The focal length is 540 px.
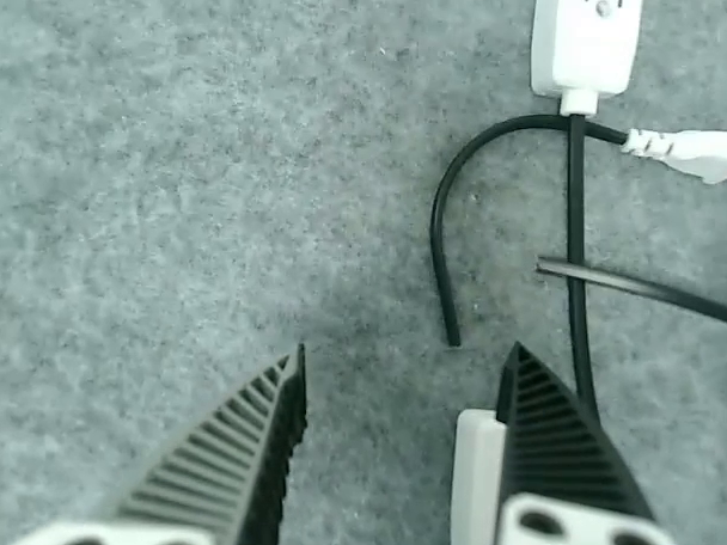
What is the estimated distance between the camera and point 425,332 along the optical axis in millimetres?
170

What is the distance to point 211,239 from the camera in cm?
16.5

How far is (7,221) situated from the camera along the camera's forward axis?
0.156m

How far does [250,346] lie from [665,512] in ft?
0.468

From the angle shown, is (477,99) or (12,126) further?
(477,99)

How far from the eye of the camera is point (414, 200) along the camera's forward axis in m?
0.177

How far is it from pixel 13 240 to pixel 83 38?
0.066 m

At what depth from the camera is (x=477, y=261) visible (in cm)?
17.7

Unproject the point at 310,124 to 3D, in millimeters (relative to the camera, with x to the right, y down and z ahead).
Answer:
(-17, -48, 176)

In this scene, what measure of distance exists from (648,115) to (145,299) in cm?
18.4

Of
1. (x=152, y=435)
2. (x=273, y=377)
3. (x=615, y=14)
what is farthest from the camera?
(x=615, y=14)

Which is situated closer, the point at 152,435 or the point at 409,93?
the point at 152,435

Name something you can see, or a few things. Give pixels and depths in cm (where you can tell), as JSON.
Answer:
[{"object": "white two-prong plug", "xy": [694, 152], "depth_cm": 17.9}, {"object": "thin black cord", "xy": [438, 227]}, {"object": "grey carpeted bench", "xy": [169, 170], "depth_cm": 16.6}]

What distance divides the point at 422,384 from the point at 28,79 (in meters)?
0.151

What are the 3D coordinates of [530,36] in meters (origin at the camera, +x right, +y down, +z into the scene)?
(0.060, -0.085, 0.195)

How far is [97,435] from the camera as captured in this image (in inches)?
5.93

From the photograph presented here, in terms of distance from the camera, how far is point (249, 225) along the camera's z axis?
16.7 cm

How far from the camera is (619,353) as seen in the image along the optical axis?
0.179 metres
